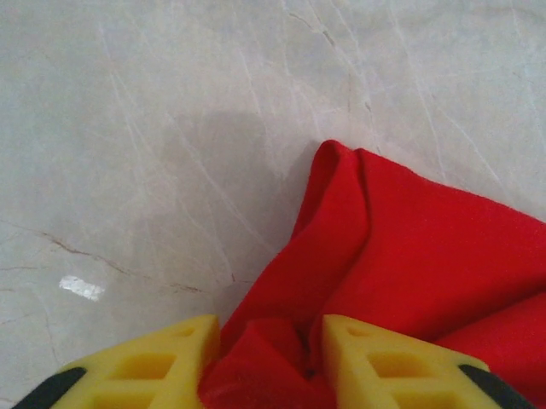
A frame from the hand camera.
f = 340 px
How far into the scene is the spot at pixel column 439, row 389, counting from the camera in cm? Answer in JSON.
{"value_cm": 5.7}
the depth at the spot at pixel column 17, row 90 in cm? Answer in JSON.
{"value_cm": 8.9}
Give me the depth of the spot at pixel column 509, row 82. [cm] Answer in JSON.
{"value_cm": 11.1}
